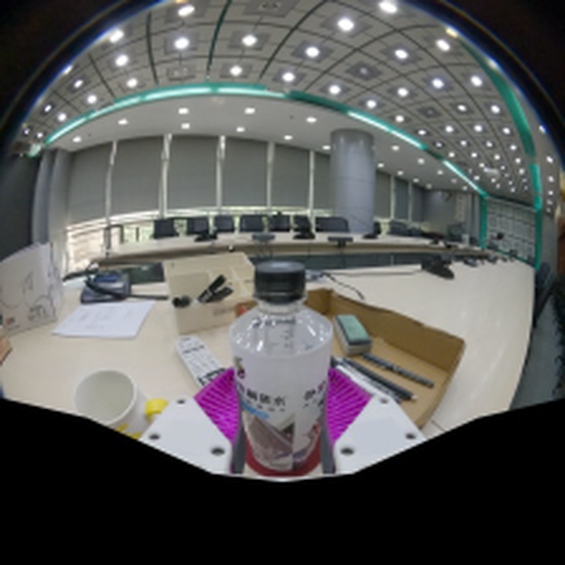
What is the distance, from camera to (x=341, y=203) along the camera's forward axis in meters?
4.228

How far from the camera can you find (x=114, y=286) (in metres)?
0.546

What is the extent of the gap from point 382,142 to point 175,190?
195.10 inches

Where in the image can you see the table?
(480, 316)

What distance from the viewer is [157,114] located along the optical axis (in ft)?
8.380

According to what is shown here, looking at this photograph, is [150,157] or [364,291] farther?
[150,157]

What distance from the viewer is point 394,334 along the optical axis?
1.193ft

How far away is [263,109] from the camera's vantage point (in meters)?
3.057

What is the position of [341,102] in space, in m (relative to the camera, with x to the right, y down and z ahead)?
(0.980, -3.033, 2.673)

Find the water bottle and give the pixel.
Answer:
(281, 361)

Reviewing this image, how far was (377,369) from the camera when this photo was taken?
307 millimetres

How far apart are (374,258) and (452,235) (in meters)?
7.052

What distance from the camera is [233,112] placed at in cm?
308.6

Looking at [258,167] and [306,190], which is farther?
[306,190]

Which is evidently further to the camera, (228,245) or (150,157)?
(150,157)

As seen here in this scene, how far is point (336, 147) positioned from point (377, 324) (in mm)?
4739

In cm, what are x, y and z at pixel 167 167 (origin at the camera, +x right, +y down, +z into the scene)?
(-263.5, -257.9, 399.3)

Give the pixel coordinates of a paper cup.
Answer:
(109, 397)

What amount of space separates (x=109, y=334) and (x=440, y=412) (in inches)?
23.98

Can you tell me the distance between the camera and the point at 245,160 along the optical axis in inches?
189.48
